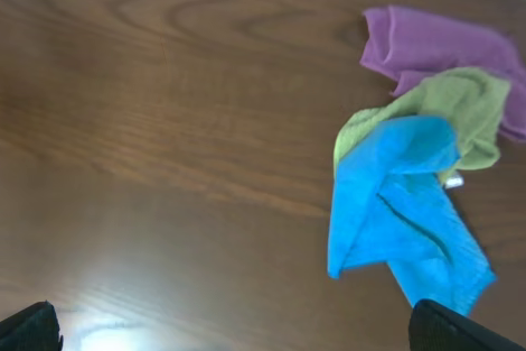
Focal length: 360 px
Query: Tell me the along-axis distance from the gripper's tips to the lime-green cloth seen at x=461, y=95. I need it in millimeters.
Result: Approx. 339 mm.
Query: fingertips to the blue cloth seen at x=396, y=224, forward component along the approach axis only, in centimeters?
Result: Approx. 29.1 cm.
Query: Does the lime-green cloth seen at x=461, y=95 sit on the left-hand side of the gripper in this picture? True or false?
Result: False.
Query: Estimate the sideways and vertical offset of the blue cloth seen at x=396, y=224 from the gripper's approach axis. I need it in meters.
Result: 0.190 m to the right / 0.130 m down.
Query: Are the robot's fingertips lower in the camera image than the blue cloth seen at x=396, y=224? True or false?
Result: True.
